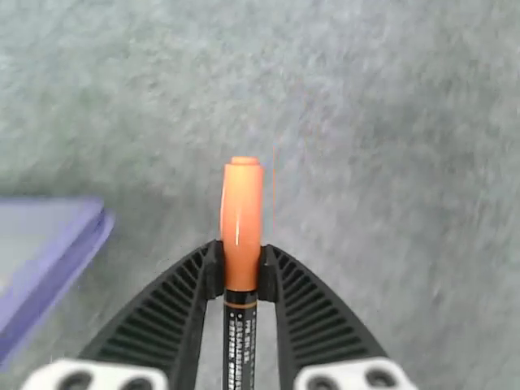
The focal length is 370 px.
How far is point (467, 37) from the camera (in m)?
0.271
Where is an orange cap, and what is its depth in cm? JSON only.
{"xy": [240, 207], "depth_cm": 12.3}
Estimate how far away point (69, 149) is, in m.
0.270
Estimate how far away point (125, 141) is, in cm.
27.0
